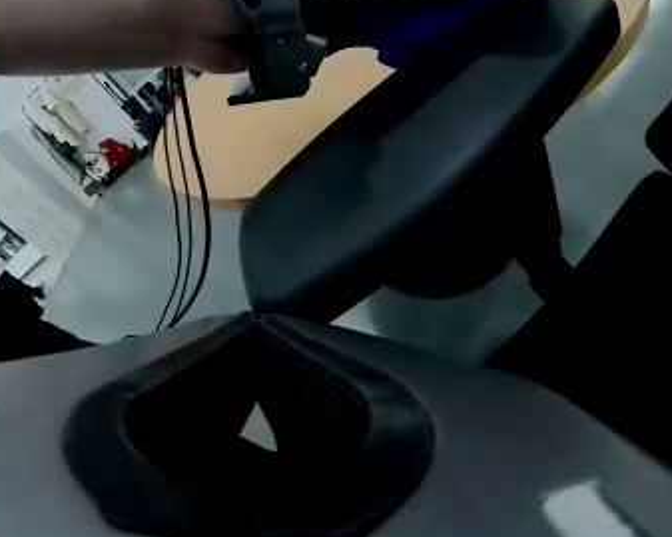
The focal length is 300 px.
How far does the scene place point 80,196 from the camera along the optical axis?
284.8 centimetres

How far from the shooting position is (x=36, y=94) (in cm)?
193.3

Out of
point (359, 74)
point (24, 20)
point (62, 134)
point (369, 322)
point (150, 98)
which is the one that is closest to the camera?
point (24, 20)

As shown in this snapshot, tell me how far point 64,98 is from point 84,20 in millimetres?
3934

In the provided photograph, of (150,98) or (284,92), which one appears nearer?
(284,92)

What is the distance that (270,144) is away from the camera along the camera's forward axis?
314 mm

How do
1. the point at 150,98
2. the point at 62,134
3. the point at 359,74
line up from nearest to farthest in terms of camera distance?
1. the point at 359,74
2. the point at 62,134
3. the point at 150,98

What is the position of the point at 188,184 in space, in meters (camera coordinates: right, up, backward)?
(-0.191, 0.102, -0.351)

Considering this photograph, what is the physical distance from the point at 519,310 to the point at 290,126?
78.6 centimetres

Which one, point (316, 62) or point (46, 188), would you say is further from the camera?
point (46, 188)

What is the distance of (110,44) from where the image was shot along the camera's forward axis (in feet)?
0.38

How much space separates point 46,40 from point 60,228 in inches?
165.16

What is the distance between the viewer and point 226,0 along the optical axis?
0.10 meters

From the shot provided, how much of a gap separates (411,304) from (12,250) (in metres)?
4.93

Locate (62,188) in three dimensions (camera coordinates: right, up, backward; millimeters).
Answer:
(-3286, 738, -2652)

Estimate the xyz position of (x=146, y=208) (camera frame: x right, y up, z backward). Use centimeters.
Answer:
(-163.4, 44.0, -226.6)

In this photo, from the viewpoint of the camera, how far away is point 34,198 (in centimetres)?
249.3

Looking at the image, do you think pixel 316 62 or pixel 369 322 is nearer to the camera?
pixel 316 62

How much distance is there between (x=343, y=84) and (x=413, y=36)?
17.8cm

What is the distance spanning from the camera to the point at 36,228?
2.64 metres

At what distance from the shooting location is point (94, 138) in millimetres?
2603

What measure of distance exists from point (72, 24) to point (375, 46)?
203 millimetres

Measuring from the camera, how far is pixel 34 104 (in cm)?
198.1
